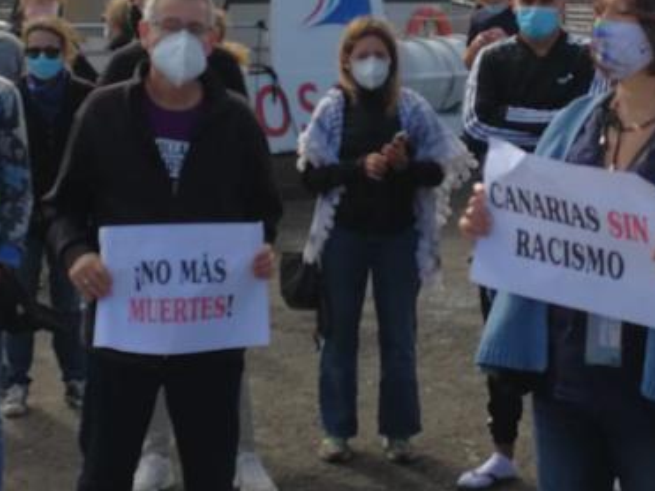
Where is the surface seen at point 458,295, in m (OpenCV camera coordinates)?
(0.77, 0.29, 9.17)

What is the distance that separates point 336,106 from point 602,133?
96.5 inches

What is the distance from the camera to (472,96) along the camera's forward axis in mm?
5980

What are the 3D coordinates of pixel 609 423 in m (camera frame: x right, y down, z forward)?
(0.61, 0.38, 3.36)

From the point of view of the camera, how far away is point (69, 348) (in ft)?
22.1

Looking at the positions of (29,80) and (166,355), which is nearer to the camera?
(166,355)

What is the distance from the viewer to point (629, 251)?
3.21 metres

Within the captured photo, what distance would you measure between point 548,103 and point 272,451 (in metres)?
1.79

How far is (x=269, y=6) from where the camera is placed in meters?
11.8

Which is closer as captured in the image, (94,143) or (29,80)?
(94,143)

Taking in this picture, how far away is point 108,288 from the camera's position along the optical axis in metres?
4.15

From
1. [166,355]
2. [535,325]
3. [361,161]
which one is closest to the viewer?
[535,325]

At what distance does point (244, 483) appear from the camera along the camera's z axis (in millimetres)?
5727

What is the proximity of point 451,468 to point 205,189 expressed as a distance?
2.20m

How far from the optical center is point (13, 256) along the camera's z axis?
15.7 feet

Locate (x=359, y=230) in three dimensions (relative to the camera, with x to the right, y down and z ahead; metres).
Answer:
(0.12, -0.06, 5.86)

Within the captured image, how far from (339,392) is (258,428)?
2.14 feet

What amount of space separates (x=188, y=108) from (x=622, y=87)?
135 centimetres

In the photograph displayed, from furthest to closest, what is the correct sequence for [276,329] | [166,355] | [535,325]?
[276,329]
[166,355]
[535,325]

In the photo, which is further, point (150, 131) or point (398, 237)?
point (398, 237)

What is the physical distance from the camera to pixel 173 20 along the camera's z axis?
4200 millimetres

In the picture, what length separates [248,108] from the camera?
4487 mm

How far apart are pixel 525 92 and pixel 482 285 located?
233cm
